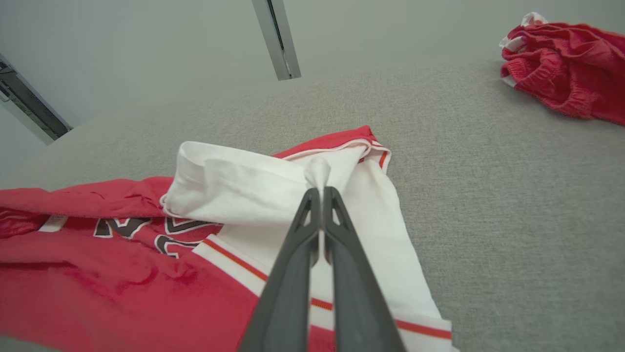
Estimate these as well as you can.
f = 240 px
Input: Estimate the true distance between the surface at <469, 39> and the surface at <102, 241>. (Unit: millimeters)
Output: 835 millimeters
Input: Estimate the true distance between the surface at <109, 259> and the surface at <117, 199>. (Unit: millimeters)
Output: 50 millimeters
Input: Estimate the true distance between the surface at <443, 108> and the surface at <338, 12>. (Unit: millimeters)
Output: 512 millimeters
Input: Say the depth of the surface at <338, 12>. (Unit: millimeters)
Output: 614 millimeters
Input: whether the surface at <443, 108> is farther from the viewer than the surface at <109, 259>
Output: Yep
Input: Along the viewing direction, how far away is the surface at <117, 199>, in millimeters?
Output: 204 millimeters
